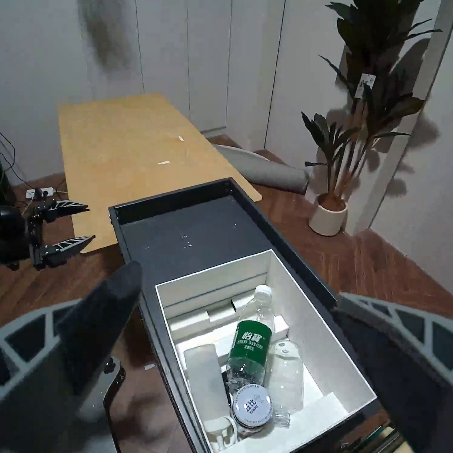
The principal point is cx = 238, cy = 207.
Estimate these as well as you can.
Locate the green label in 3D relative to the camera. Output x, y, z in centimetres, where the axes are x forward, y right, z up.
46.3, 2.2, -20.4

